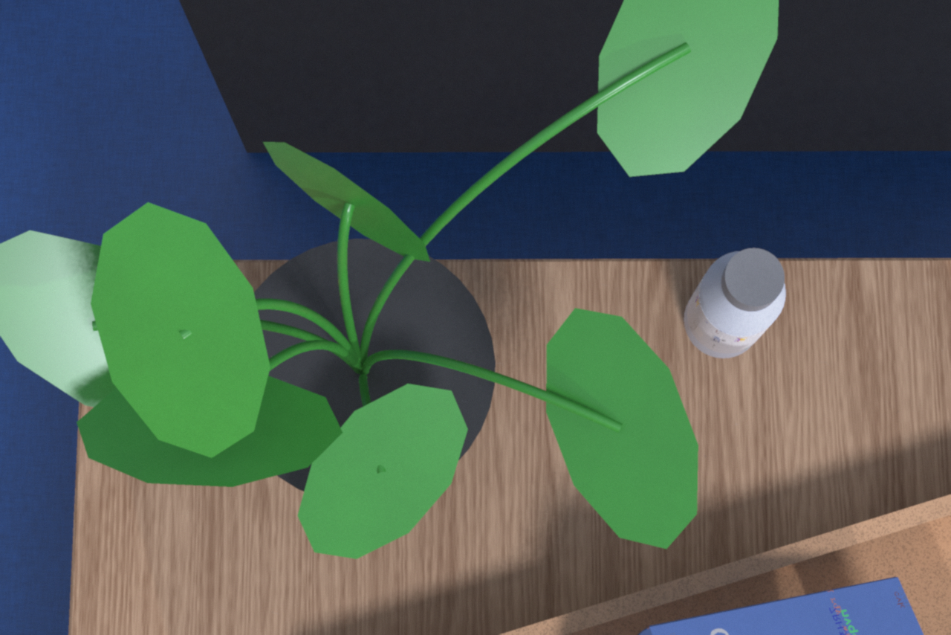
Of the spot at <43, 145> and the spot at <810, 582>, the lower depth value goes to the spot at <810, 582>.
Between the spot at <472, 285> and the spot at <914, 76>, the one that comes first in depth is the spot at <472, 285>.
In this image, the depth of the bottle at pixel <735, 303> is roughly 82.2 cm.
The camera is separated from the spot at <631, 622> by 88.7 cm.
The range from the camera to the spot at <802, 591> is 89.1 cm.
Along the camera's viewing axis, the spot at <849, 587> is 78.0 cm out.
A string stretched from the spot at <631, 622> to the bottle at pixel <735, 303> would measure 19.1 cm.
